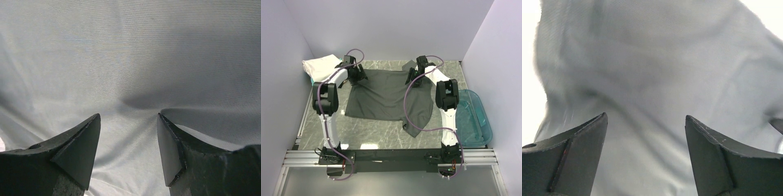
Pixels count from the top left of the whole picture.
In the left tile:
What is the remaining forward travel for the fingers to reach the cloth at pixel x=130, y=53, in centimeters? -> 3.0 centimeters
